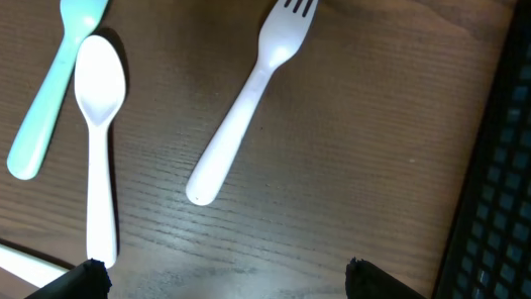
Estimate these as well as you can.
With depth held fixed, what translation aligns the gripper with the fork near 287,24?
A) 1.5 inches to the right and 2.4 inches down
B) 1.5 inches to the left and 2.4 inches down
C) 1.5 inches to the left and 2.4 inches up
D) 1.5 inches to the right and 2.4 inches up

D

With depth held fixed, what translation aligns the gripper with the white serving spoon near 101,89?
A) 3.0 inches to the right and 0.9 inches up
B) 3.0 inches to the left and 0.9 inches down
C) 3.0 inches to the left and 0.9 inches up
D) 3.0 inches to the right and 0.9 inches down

C

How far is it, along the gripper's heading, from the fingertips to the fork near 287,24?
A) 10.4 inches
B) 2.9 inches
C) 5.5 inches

C

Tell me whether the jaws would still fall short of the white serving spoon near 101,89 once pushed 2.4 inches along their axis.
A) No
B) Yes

B

